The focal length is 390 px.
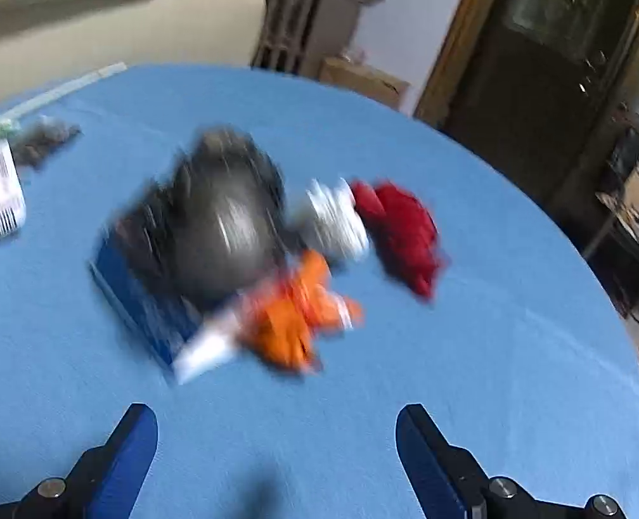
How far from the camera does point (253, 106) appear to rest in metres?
0.497

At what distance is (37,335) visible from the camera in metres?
0.173

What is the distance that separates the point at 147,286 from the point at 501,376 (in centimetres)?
25.0

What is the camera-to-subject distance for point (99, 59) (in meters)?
0.496

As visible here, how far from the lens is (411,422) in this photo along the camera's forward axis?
10.0cm

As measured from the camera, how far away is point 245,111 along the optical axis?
478 mm

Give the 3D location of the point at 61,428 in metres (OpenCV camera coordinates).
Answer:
(-0.122, 0.078, 0.142)

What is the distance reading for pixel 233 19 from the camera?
2.405 feet

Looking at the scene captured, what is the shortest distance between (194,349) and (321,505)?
0.100m

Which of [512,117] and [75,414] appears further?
[512,117]

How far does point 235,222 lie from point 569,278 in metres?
0.455

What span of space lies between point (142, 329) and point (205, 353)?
38 millimetres

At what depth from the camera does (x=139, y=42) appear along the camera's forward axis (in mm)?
551

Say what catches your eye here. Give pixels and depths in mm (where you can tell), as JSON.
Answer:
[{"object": "orange wrapper", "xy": [296, 317], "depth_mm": 217}, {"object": "red wad", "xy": [401, 234], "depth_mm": 302}, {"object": "blue cloth", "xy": [338, 443], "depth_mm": 186}, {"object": "white wad", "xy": [338, 218], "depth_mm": 278}, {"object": "dark crumpled bag", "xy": [221, 218], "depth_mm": 166}, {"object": "beige sofa", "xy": [8, 6]}]

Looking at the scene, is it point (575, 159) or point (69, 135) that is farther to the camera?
point (575, 159)

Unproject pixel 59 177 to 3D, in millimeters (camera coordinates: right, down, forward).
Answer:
(-221, -79, 279)

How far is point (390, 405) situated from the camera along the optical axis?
0.215m

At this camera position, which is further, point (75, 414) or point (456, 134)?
point (456, 134)
